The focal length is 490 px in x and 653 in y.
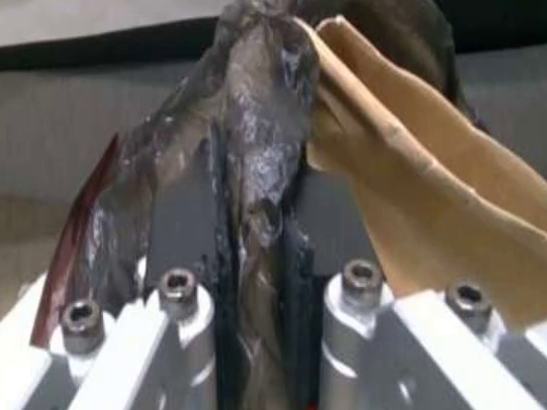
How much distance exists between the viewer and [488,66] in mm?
617

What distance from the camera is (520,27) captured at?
595 mm

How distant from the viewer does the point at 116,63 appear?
19.99 inches

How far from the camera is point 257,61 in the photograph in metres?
0.141

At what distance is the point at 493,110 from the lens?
0.644 meters

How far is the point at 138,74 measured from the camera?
513 mm

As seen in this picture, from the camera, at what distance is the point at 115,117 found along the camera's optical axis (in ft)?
1.763

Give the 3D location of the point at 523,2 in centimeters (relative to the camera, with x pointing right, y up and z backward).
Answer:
(26.3, 16.4, -56.1)

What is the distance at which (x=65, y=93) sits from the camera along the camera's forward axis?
50.6 centimetres

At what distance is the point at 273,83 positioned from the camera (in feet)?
0.453
